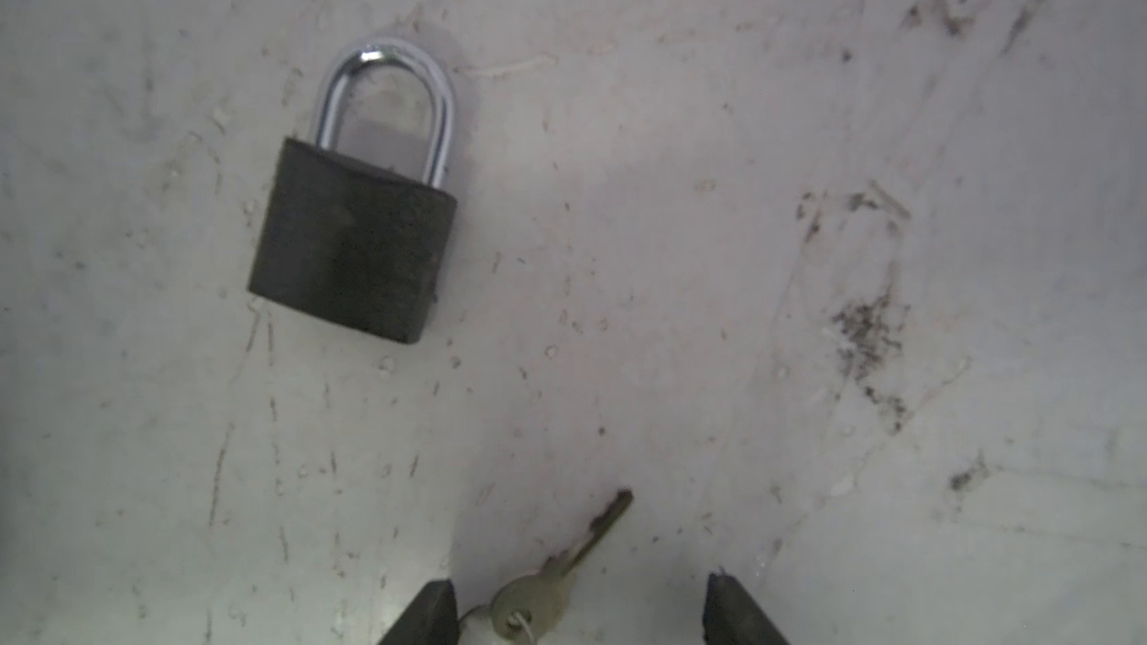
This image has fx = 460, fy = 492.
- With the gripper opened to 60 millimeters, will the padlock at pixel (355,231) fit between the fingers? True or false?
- True.
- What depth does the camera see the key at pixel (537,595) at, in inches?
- Roughly 4 inches.
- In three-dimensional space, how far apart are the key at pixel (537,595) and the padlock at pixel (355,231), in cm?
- Roughly 8 centimeters.
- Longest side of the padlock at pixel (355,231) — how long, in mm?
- Roughly 54 millimeters.
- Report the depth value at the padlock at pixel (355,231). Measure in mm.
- Roughly 85 millimeters.
